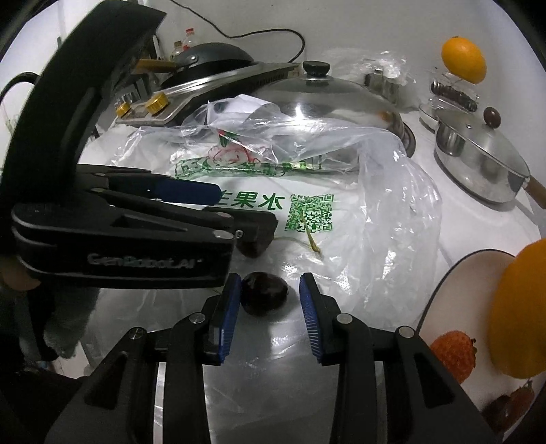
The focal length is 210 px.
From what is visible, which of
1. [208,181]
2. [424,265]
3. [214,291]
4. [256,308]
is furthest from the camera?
[208,181]

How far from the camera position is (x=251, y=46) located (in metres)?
0.50

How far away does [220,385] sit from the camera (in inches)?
3.68

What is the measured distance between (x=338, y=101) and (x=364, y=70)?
200mm

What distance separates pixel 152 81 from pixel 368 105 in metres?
1.12

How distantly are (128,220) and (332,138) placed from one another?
0.15 m

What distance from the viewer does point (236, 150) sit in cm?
21.0

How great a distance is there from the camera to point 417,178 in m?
0.11

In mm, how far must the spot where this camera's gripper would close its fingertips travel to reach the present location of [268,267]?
19

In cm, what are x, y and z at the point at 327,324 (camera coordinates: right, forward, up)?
(2.3, 7.7, -4.1)

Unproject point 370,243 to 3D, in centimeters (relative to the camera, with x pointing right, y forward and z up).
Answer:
(6.8, 13.0, -1.3)

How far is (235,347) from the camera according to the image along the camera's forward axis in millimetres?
111

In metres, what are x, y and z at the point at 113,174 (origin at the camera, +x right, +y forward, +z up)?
(-0.100, 0.104, 0.032)

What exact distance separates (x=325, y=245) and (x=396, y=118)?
22.8cm

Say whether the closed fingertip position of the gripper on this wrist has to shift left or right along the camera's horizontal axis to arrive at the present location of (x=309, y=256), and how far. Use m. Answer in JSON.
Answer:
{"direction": "right", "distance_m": 0.027}

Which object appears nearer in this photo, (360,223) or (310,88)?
(360,223)

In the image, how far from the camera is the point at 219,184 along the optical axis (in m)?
0.22

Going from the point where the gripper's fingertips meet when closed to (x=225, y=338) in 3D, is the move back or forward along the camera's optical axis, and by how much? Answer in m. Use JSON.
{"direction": "back", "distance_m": 0.056}

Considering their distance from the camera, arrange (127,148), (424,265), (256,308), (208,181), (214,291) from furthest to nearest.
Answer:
(208,181)
(127,148)
(214,291)
(256,308)
(424,265)

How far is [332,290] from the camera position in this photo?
0.416 feet

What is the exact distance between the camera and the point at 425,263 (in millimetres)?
83

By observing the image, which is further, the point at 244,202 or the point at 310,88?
the point at 310,88

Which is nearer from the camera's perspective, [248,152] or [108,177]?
[108,177]

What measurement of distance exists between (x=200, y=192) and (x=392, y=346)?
0.540ft

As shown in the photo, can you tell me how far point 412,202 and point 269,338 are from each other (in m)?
0.12

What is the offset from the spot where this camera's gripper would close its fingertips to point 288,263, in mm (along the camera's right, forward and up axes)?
(12, 18, 8)

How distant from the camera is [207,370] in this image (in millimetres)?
100
